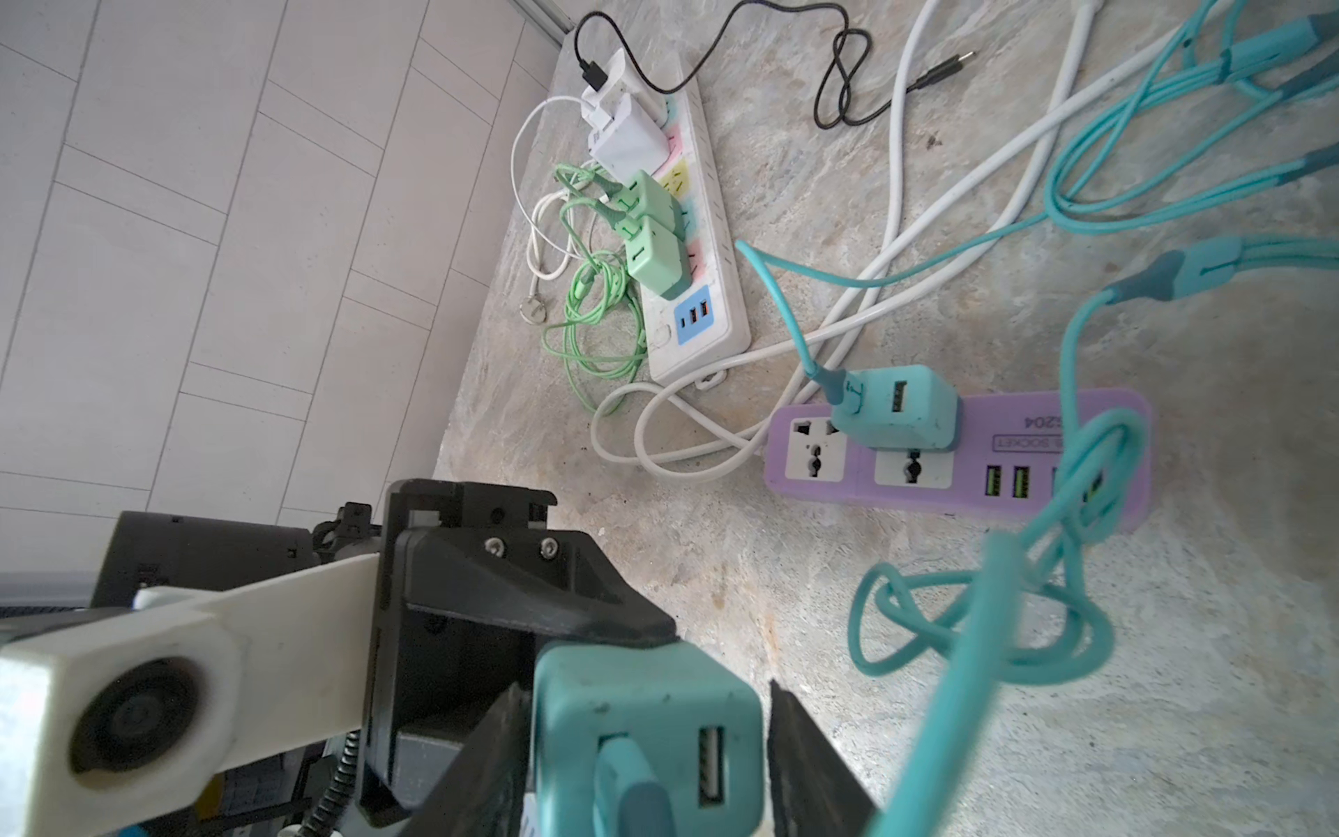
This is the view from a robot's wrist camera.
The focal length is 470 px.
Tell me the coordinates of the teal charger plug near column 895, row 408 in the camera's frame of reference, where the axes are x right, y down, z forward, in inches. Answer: 4.1, -0.6, 7.6
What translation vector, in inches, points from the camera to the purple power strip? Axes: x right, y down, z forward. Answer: 6.0, 0.4, 8.2
